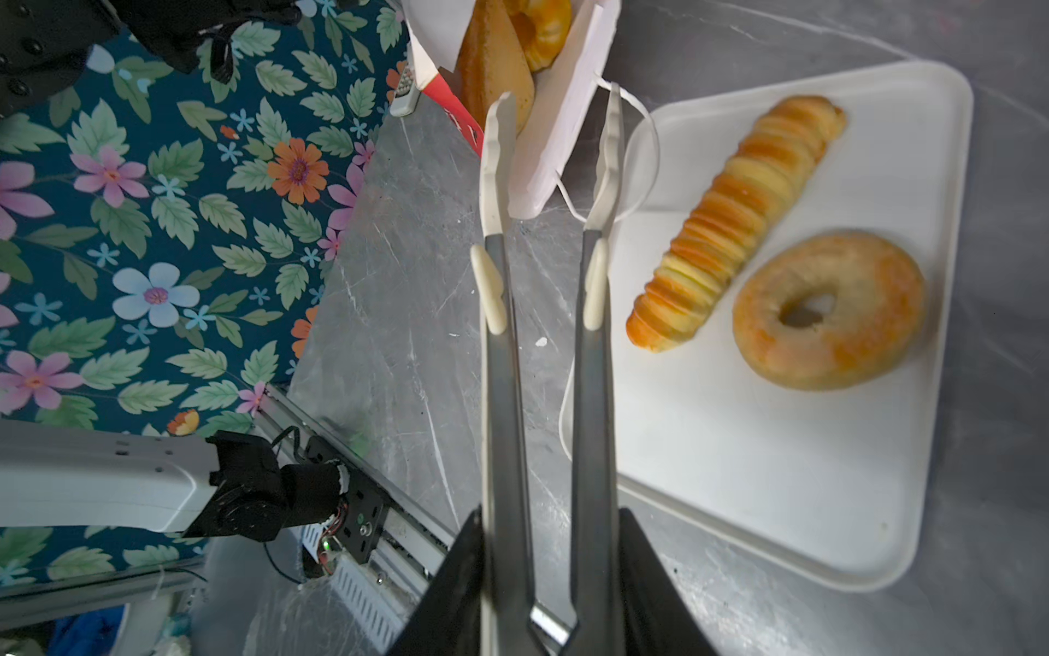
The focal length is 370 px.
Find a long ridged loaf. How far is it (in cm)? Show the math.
Location: (738, 227)
Edges: (700, 199), (762, 244)
Apparent size = sqrt((762 - 700)^2 + (244 - 199)^2) = 77 px
Actual size: about 5.2 cm
Distance from the camera = focal length * actual size / apparent size = 370 * 5.2 / 77 = 25.0 cm
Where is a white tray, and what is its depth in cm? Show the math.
Location: (766, 482)
Edges: (749, 551), (803, 80)
Apparent size = sqrt((803 - 749)^2 + (551 - 80)^2) = 474 px
Actual size: about 31.2 cm
Distance from the camera = focal length * actual size / apparent size = 370 * 31.2 / 474 = 24.4 cm
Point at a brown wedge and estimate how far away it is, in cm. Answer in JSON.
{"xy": [493, 62], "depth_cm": 37.1}
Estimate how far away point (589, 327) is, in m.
0.091
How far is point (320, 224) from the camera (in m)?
0.692
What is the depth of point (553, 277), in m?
0.371
